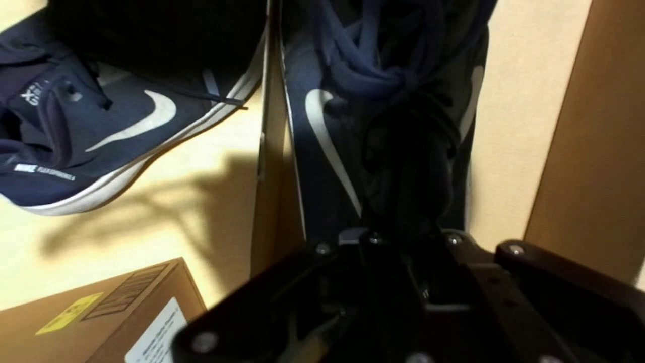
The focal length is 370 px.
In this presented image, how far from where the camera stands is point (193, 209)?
343 millimetres

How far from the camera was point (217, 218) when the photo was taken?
13.53 inches

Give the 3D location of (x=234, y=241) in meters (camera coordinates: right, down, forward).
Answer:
(-0.086, 0.055, 0.349)

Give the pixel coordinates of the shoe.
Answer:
(322,136)

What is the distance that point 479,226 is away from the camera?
338 mm

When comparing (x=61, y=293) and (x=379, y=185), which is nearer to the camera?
(x=379, y=185)

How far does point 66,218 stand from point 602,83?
475 mm

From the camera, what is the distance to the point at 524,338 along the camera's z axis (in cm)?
7.5

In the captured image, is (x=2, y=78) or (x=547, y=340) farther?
(x=2, y=78)

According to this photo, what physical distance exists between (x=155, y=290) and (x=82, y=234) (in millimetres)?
116

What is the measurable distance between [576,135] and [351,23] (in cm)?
24.9

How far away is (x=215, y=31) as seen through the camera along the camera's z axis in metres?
0.248

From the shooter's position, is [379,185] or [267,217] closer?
[379,185]

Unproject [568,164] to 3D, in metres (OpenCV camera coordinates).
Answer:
(0.203, -0.015, 0.309)

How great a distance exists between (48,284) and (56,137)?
0.199 meters

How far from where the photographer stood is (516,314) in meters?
0.084

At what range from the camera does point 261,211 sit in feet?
0.974

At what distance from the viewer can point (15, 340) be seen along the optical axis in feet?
0.923
